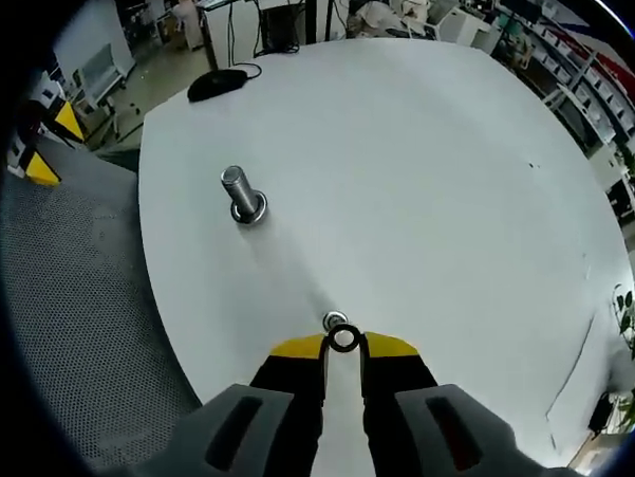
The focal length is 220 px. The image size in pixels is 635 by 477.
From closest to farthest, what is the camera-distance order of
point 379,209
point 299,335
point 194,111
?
point 299,335
point 379,209
point 194,111

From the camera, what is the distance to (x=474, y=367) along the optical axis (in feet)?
0.517

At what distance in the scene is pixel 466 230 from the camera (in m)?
0.209

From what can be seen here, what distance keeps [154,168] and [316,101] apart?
25.5 centimetres

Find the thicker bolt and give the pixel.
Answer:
(243,196)

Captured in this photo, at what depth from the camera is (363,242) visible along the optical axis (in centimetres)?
20.6

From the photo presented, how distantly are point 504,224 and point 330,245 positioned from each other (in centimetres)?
22.6

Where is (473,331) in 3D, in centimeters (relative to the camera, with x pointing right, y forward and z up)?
(15.6, 17.1, -9.6)

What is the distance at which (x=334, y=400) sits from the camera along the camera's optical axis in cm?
15.7

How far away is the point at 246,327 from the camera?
181mm

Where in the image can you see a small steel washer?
(343, 340)

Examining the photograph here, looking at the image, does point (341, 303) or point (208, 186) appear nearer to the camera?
point (341, 303)

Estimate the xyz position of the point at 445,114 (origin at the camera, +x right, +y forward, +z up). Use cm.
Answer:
(20.2, 27.6, 20.1)

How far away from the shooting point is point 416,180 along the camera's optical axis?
23.0cm

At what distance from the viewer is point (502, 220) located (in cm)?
21.2

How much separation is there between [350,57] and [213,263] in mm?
440

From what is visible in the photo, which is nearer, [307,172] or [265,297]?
[265,297]

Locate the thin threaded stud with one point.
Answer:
(332, 320)

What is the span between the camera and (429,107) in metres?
0.281

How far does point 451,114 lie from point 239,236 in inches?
14.32
